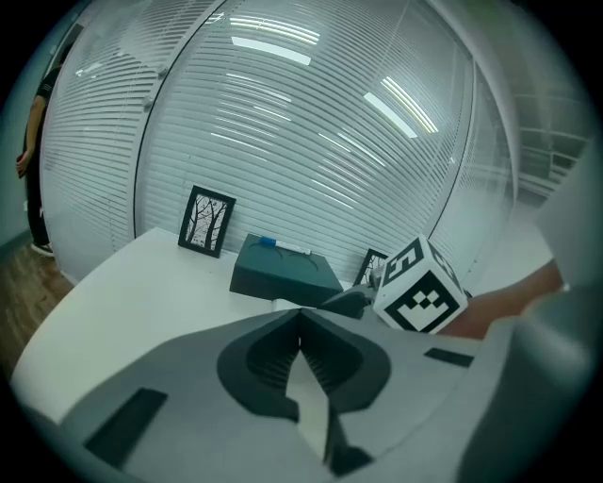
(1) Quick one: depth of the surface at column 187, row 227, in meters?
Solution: 0.290 meters
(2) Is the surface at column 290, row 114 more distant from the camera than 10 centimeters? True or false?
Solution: true
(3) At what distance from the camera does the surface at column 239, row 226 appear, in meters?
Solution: 0.373 meters
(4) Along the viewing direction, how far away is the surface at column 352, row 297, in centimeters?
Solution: 20.7 centimeters
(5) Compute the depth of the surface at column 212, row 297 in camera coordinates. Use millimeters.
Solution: 228 millimeters
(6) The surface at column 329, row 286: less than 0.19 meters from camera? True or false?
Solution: false
